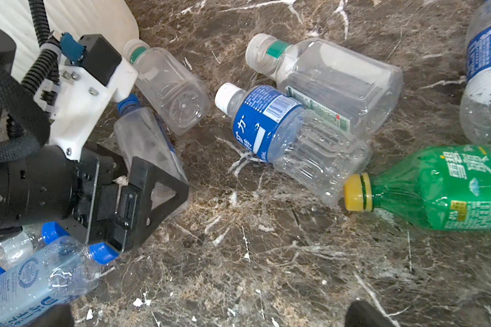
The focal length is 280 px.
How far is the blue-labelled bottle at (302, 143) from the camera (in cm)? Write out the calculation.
Real span ≈ 15.5 cm
Edges: (220, 87), (349, 175)
Apparent span = √((349 − 220)² + (175 − 87)²) = 156 px
Distance = focal length × real span ÷ apparent span = 280 × 15.5 ÷ 156 = 27.8 cm
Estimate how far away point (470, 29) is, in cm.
26.6
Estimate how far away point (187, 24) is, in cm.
43.8
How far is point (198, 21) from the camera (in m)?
0.431
